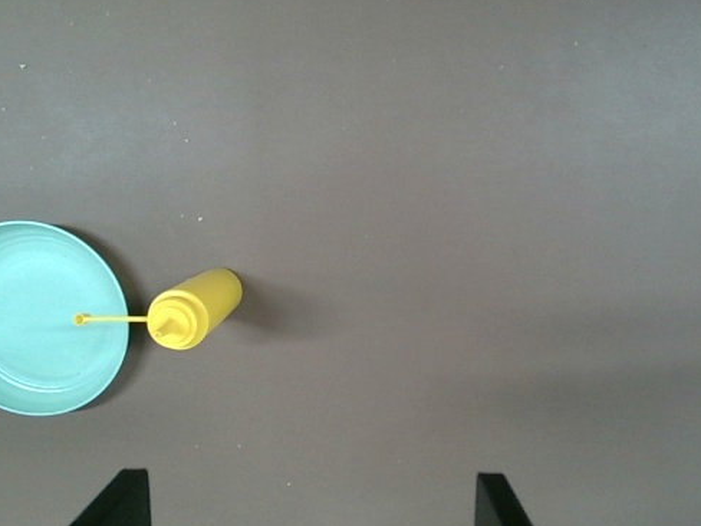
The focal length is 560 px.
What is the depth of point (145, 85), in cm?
53.6
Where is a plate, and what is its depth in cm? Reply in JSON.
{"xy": [12, 286], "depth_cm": 56.3}
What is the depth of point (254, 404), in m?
0.584
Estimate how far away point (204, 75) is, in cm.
53.4
